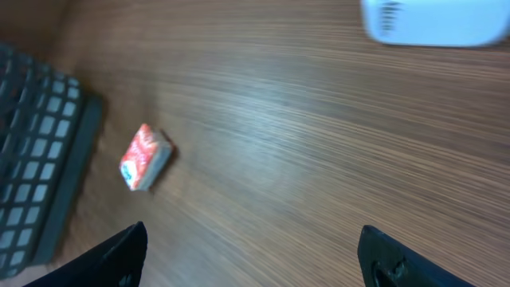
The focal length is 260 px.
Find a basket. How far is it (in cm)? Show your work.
Location: (40, 183)
Opposite edges: (50, 258), (51, 68)
Size in the image = √((51 - 50)² + (258 - 68)²) = 190 px
Real size ≈ 32.3 cm
Depth = focal length × real size / size in the image = 260 × 32.3 / 190 = 44.2 cm
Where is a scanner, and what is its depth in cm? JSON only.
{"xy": [434, 20], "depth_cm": 18.1}
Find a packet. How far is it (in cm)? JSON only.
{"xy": [145, 156], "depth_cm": 32.3}
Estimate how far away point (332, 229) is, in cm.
21.6
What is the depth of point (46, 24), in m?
0.679
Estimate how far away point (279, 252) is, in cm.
23.6
